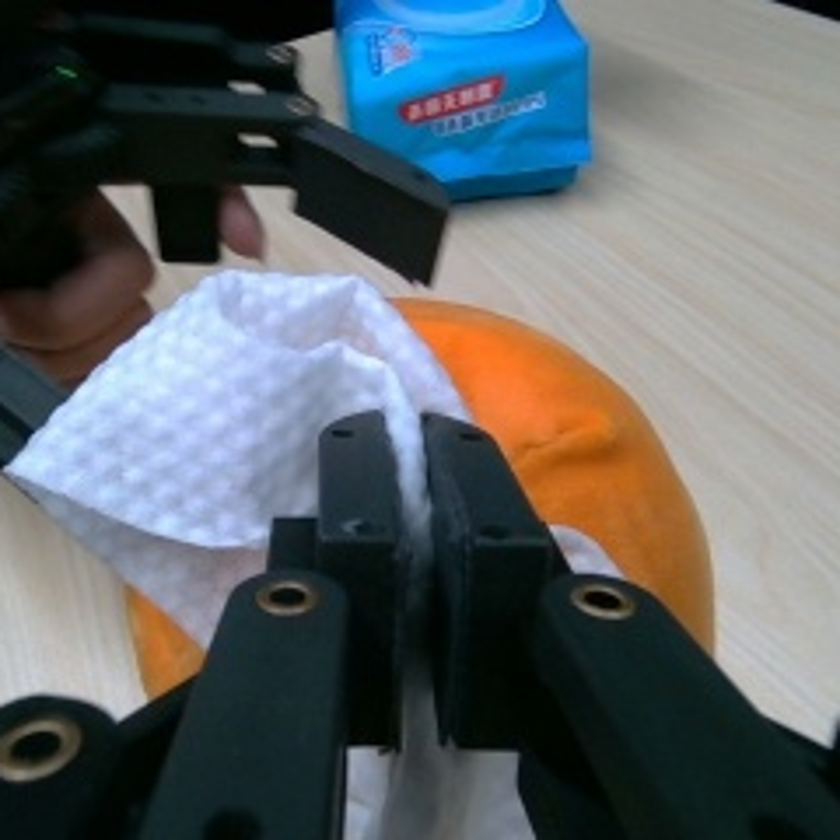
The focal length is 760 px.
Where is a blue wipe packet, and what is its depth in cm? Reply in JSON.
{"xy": [463, 68], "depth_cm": 33.9}
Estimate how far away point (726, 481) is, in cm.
25.2
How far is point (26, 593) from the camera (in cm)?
24.8
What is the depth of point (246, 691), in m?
0.06
